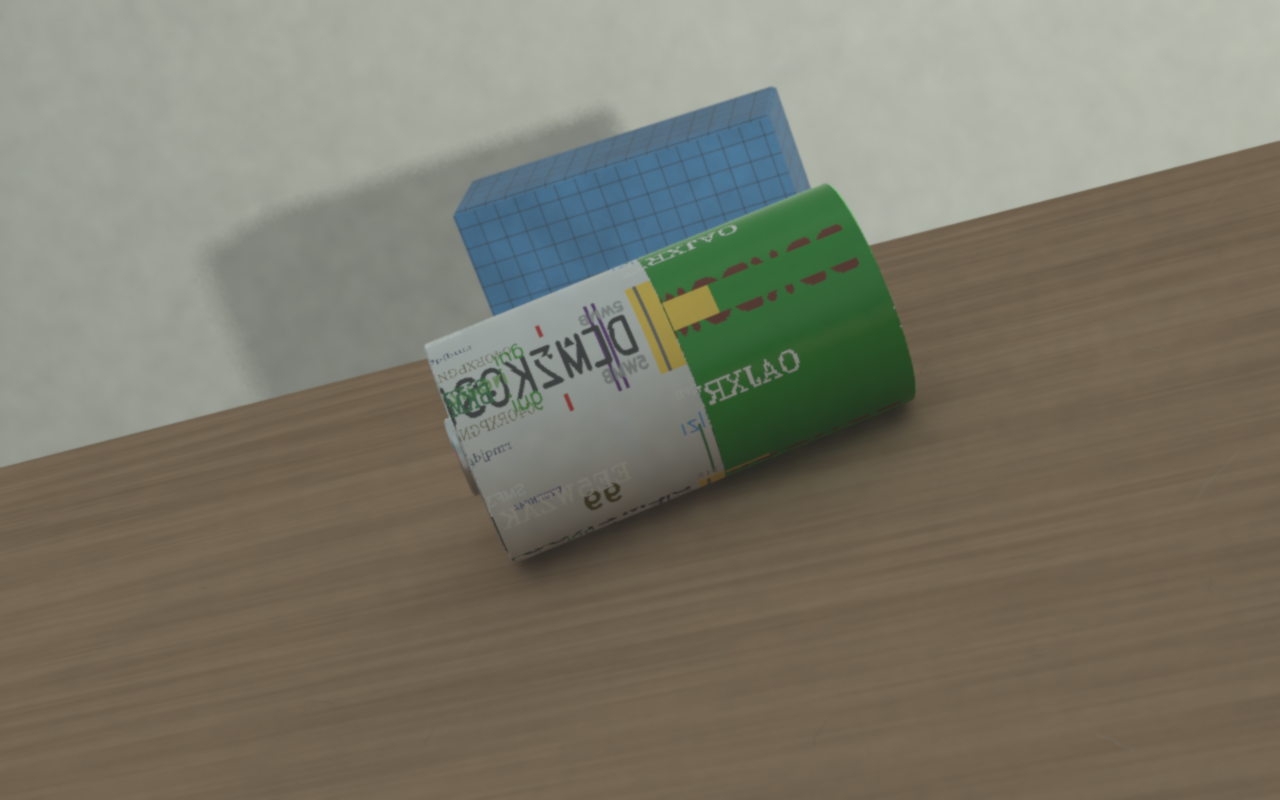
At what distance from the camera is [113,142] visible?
129.60 inches

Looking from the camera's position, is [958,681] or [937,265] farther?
[937,265]

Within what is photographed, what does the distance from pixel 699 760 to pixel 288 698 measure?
76mm

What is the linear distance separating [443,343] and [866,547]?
67 mm

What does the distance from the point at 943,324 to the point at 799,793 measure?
0.124 m

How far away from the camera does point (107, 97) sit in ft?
10.706

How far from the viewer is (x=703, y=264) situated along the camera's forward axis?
0.321 meters

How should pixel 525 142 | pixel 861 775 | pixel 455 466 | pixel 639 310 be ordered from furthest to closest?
pixel 525 142, pixel 455 466, pixel 639 310, pixel 861 775

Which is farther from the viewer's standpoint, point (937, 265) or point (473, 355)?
point (937, 265)

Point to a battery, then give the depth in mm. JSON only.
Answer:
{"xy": [672, 371], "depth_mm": 316}

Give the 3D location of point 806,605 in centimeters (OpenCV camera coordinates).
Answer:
(2.0, 2.5, 29.0)

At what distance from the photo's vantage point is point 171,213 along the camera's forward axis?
3.319m

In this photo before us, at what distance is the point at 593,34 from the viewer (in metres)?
3.047

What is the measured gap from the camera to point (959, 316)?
36.0cm

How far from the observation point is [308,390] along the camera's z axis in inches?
17.35

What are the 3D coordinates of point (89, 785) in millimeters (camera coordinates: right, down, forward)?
(-73, 51, 316)

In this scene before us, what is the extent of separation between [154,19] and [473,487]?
9.780 ft

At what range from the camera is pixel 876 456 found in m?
0.323
